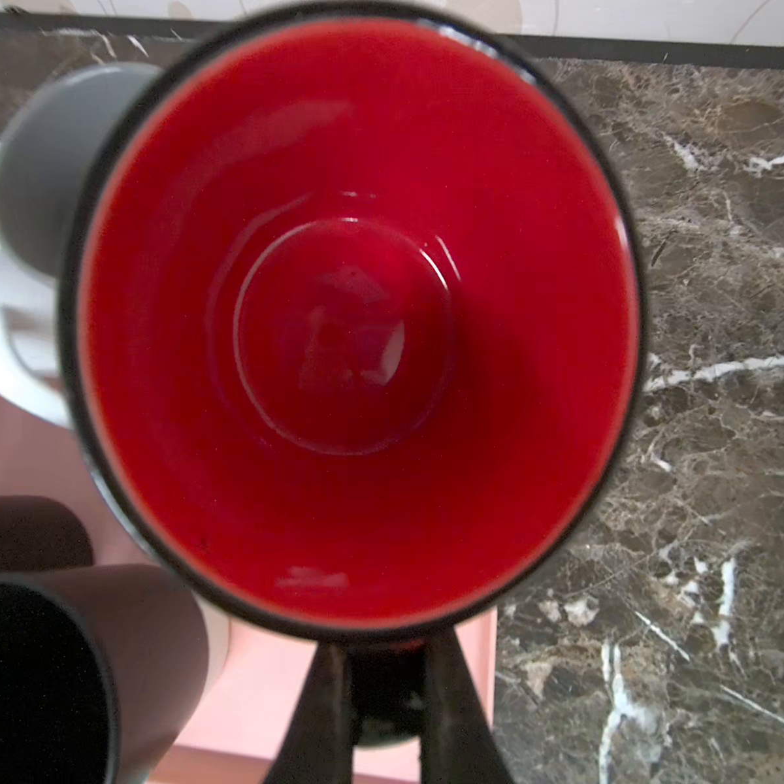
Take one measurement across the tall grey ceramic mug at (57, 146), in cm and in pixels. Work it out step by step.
True size ≈ 6.7 cm
Opposite edges: (6, 249), (99, 65)
Size in pixels = √((99 − 6)² + (249 − 65)²) = 206 px
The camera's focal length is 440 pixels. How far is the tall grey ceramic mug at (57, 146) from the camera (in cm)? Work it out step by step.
Depth = focal length × true size / size in pixels = 440 × 6.7 / 206 = 14.3 cm
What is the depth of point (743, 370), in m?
0.238
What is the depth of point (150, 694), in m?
0.138
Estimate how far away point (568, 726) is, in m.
0.208
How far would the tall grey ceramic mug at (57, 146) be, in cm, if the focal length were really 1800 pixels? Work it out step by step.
Depth = focal length × true size / size in pixels = 1800 × 6.7 / 206 = 58.5 cm
